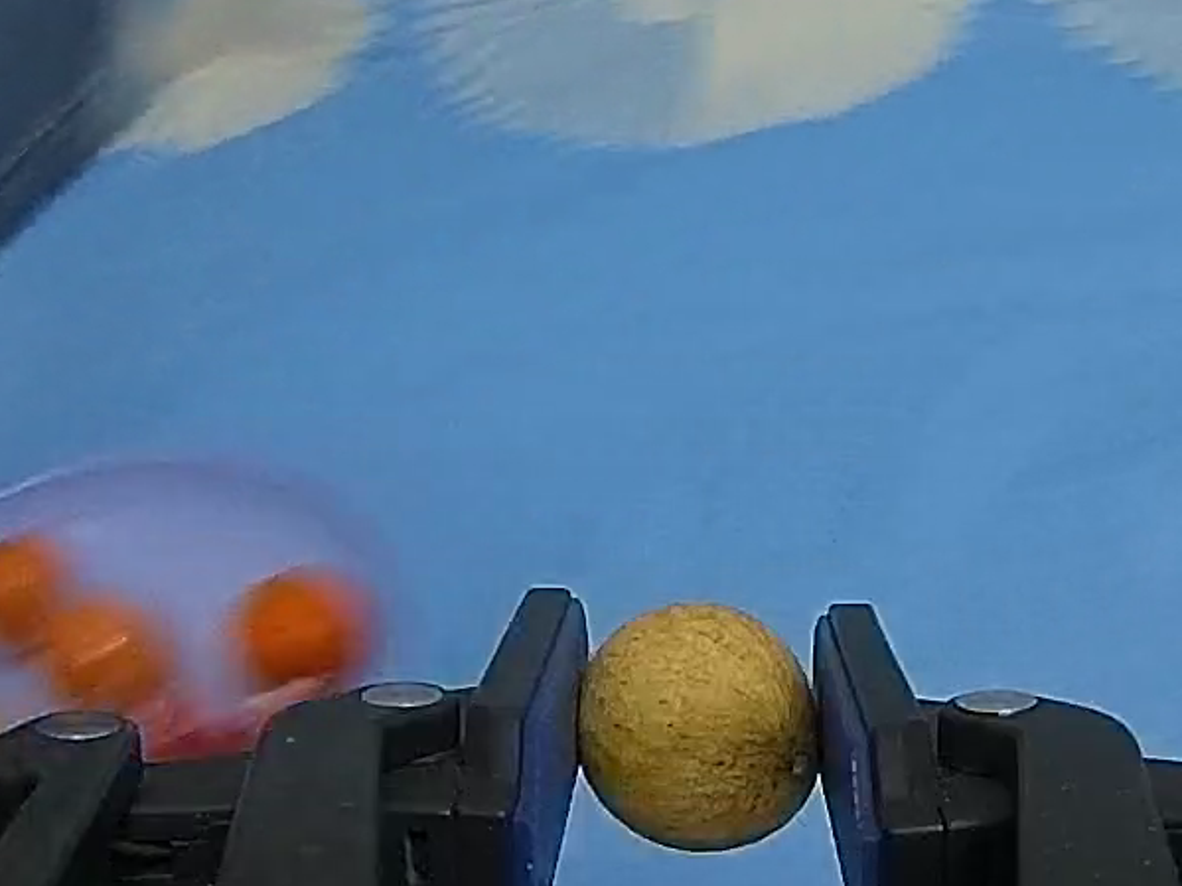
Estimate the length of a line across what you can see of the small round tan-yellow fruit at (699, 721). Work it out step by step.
Real size ~ 2.3 cm
Opposite edges: (699, 602), (699, 853)
Size in the image = 853 - 602 = 251 px
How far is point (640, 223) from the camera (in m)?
0.58
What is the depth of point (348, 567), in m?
0.41
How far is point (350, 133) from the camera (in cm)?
68.0
